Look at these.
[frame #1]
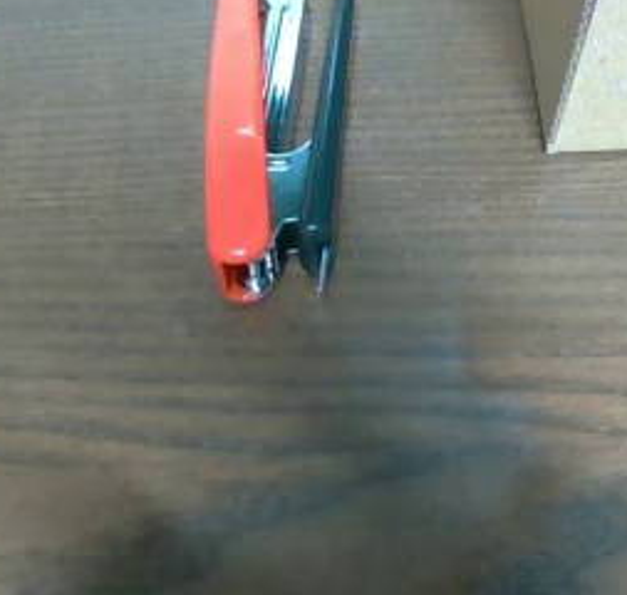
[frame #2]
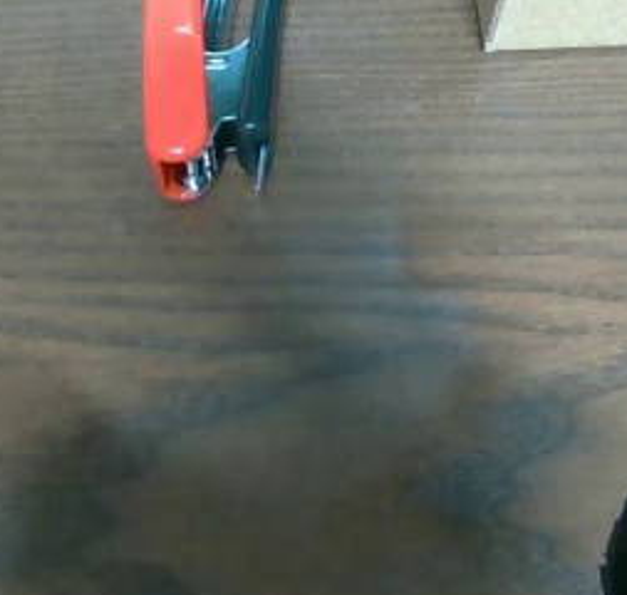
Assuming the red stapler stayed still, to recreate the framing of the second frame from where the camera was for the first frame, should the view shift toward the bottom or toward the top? toward the bottom
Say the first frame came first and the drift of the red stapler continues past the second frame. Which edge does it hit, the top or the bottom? the top
